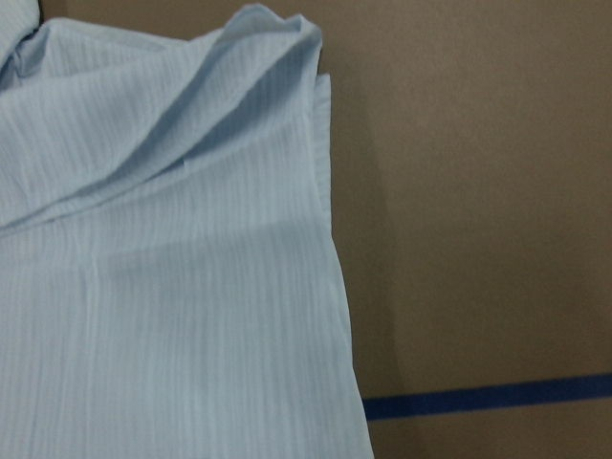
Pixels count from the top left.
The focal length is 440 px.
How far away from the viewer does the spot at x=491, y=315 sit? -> ~19.9 centimetres
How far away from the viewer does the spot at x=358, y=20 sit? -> ~23.5 centimetres
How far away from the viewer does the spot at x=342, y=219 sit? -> ~21.8 centimetres
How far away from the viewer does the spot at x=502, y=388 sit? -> ~19.3 centimetres
